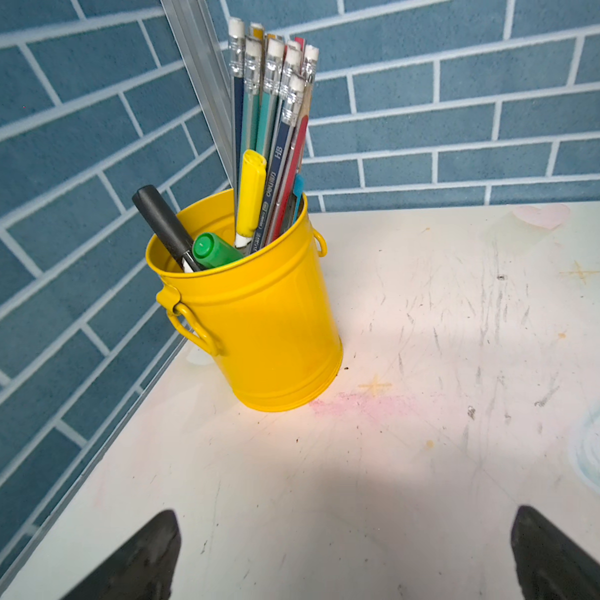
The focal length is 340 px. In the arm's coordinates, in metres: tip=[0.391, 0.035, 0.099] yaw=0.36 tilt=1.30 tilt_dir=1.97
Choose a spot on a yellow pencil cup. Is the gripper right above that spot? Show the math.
Yellow pencil cup: pixel (249, 311)
Spot straight below the gripper: (374, 593)
Error right in the picture: about -0.056 m
Error up in the picture: about 0.104 m
Picture right, in the arm's axes = (cos(yaw), sin(yaw)) = (cos(0.36), sin(0.36)) = (0.936, 0.352)
Picture up, in the arm's axes = (-sin(yaw), cos(yaw)) = (-0.352, 0.936)
Move = error right * picture right + error up * picture up = -0.056 * (0.936, 0.352) + 0.104 * (-0.352, 0.936) = (-0.089, 0.078) m
Target = tip + move = (0.391, 0.035) + (-0.089, 0.078) = (0.302, 0.113) m
Distance to move = sqrt((-0.089)^2 + 0.078^2) = 0.118 m
Lined up (within 0.02 m)? 0.118 >= 0.02, so no
